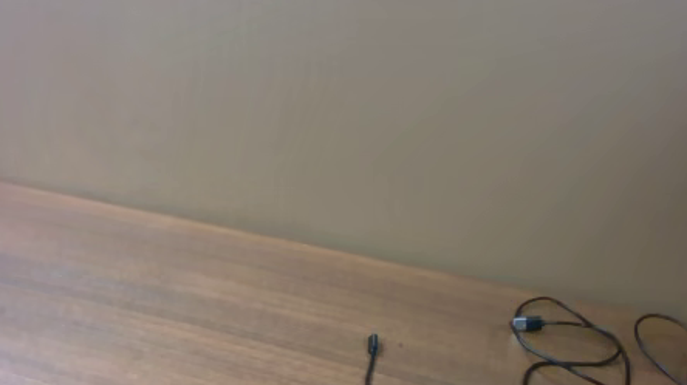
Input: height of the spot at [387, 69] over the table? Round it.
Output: 9 inches
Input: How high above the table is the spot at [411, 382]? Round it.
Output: 0 inches
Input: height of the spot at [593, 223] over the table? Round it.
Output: 4 inches
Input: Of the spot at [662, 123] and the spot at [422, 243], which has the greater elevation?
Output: The spot at [662, 123]
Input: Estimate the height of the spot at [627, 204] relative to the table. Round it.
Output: 5 inches
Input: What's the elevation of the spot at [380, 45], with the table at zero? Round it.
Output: 10 inches
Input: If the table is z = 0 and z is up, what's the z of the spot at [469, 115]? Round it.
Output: 8 inches
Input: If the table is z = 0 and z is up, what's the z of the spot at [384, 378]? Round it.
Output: 0 inches
